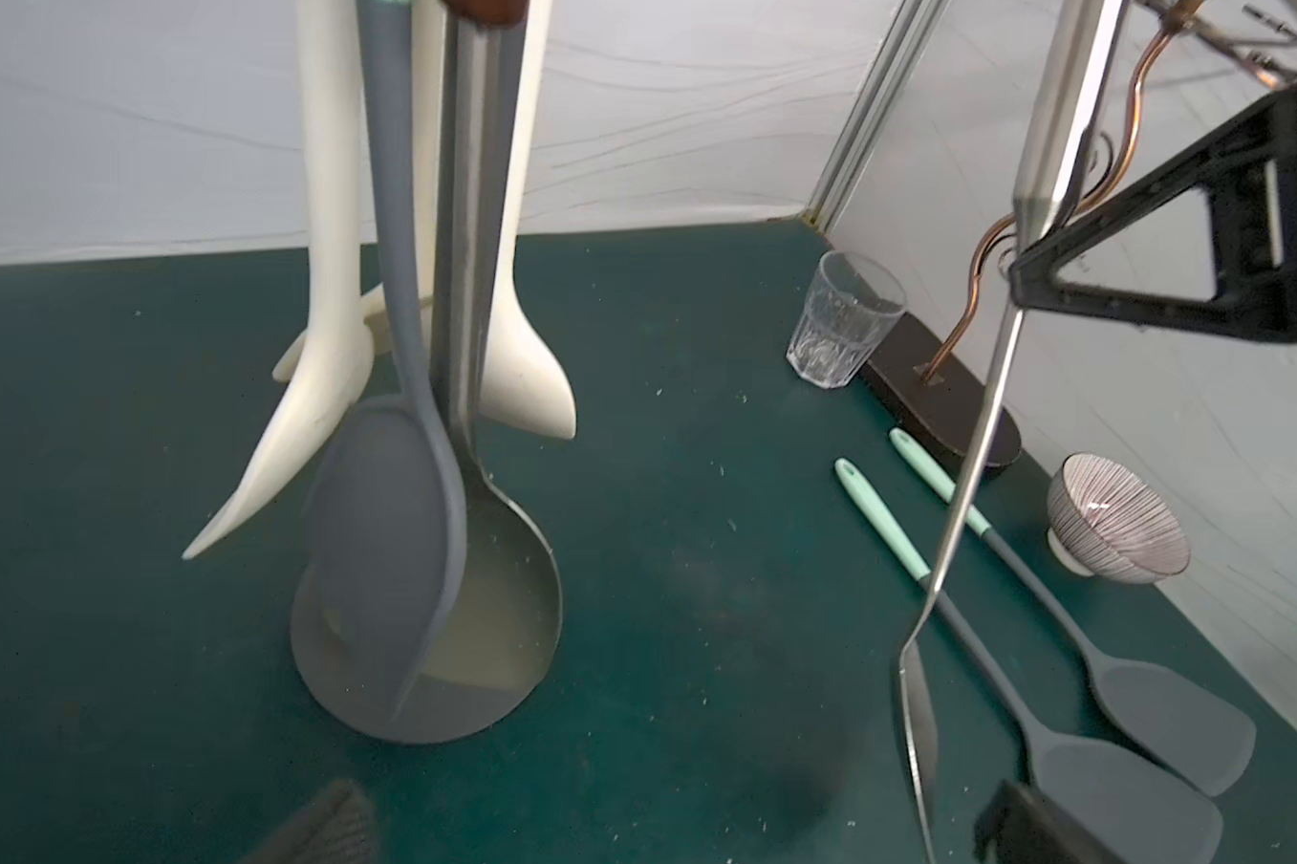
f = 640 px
between the ribbed bowl at (1127, 509) and the mint-handled spatula at (1178, 721) which is further from camera The ribbed bowl.
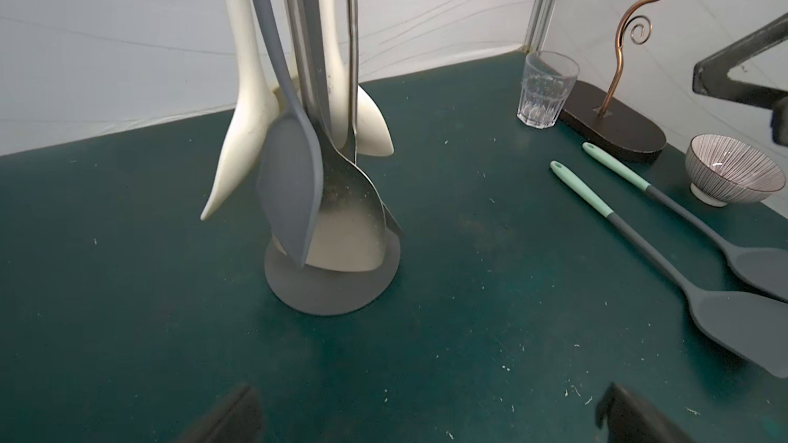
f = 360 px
between the grey spatula at (768, 330) and the ribbed bowl at (750, 182) which is further from camera The ribbed bowl.
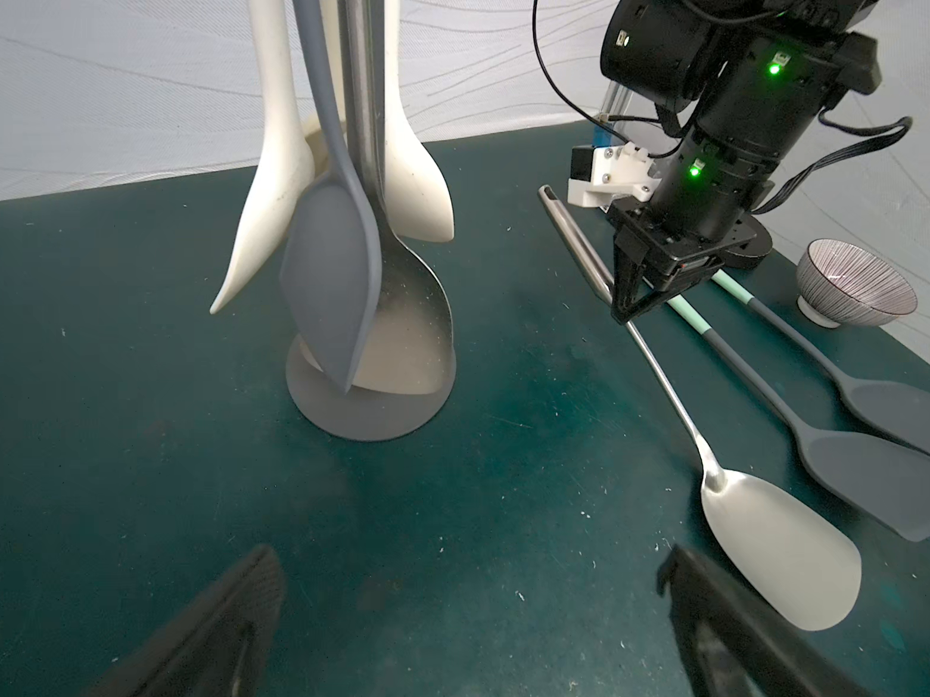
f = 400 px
between the grey spatula at (887, 478) and the mint-handled spatula at (918, 418) which is further from camera The mint-handled spatula.
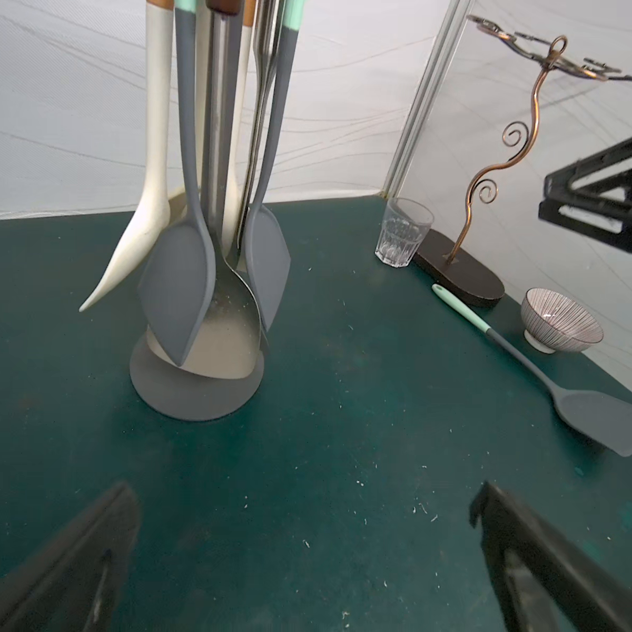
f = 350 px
between the white spoon at (150, 218) and the grey spatula at (610, 420) which is further from camera The grey spatula.
